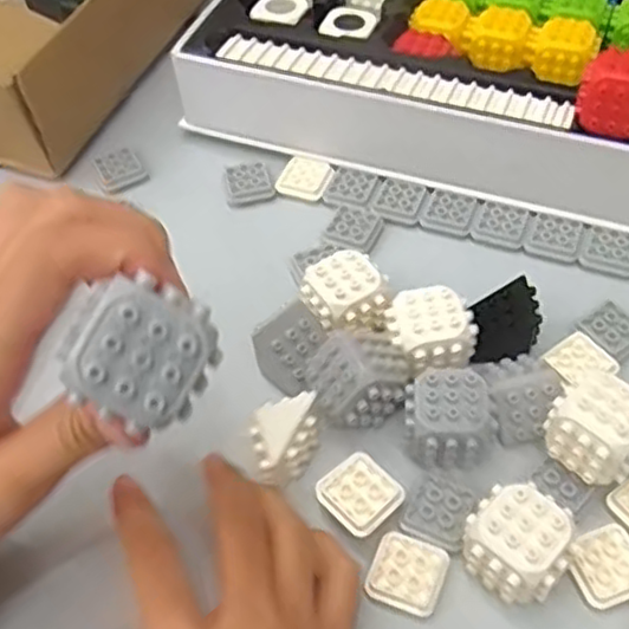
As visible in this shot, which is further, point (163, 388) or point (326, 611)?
point (326, 611)

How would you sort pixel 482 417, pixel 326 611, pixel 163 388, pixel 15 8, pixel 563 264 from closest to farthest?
1. pixel 163 388
2. pixel 326 611
3. pixel 482 417
4. pixel 563 264
5. pixel 15 8

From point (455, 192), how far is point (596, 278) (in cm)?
8.7

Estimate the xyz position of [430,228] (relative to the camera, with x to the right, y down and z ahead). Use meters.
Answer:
(0.062, -0.046, 0.419)

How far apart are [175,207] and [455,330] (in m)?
0.184

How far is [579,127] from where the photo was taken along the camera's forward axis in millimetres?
379

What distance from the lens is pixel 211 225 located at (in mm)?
431

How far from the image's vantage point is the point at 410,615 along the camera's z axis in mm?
298

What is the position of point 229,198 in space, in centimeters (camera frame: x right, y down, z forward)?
(-4.7, -6.5, 44.1)

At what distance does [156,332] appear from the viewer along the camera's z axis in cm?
19.3

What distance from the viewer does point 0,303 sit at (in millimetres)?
214

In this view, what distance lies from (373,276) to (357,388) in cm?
6.1

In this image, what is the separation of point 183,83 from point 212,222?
8.3 cm

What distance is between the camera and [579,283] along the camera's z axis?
393 millimetres

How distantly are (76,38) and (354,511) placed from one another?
0.299 metres

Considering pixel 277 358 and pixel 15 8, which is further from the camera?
pixel 15 8

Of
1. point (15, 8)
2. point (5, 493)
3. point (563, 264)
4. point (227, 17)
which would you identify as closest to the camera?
point (5, 493)

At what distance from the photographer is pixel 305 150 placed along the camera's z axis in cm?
45.1

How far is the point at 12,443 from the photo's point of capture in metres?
0.229

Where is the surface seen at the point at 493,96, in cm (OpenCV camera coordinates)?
(9.3, -11.3, 40.7)

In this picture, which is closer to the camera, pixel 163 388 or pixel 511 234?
pixel 163 388

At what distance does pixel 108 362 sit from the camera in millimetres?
191

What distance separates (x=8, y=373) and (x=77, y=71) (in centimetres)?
27.9
